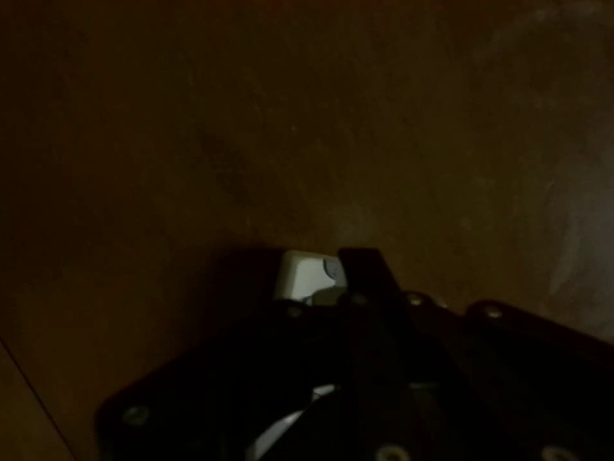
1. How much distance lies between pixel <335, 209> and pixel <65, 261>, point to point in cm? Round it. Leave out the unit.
13
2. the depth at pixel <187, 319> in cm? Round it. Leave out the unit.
23
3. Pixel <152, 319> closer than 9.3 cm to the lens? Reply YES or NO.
NO
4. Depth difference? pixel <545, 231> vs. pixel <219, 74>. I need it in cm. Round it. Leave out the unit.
4
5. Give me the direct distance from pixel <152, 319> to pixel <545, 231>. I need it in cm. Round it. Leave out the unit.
20
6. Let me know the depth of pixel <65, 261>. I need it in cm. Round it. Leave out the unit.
21
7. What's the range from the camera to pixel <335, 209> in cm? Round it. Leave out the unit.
23
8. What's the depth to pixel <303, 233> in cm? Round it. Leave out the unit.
23
